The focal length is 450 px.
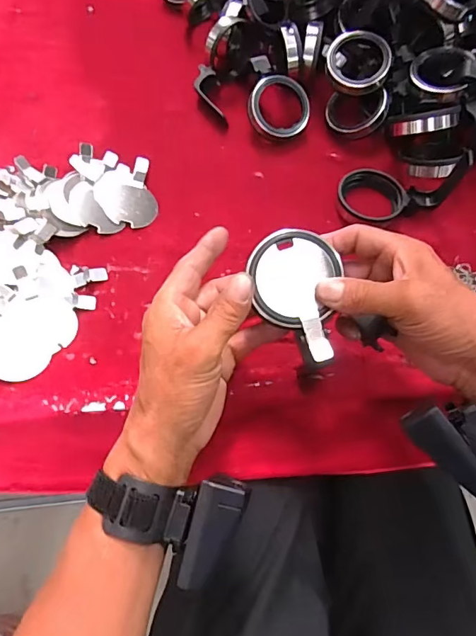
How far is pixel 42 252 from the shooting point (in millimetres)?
437

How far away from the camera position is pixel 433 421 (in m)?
0.289

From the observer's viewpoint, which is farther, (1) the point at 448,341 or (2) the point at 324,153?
(2) the point at 324,153

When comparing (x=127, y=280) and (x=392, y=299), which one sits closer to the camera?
(x=392, y=299)

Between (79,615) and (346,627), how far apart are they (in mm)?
253

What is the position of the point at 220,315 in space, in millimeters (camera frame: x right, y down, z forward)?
(-12, -2, 298)

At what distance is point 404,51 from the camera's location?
50.5 cm

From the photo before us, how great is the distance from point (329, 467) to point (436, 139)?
1.253ft

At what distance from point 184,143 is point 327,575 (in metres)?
0.474

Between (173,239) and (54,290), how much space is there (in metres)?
0.126

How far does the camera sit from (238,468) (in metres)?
0.382

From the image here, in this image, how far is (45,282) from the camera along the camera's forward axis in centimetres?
42.6

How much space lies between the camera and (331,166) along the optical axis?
0.515m

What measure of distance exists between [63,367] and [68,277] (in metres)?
0.092

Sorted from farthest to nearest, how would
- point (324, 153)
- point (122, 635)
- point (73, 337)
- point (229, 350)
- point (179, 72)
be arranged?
point (179, 72), point (324, 153), point (73, 337), point (229, 350), point (122, 635)

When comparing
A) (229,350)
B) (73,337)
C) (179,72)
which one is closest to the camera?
(229,350)

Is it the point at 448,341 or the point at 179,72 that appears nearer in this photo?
the point at 448,341

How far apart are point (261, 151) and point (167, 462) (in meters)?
0.379

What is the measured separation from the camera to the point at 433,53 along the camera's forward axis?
0.492 meters

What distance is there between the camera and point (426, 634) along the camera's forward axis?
0.362 metres

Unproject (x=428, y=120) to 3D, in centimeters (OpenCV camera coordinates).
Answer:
(19.4, -20.2, 46.4)

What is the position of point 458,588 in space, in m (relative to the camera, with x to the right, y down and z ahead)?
(0.179, 0.219, 0.368)

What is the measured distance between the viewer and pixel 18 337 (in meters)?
0.400
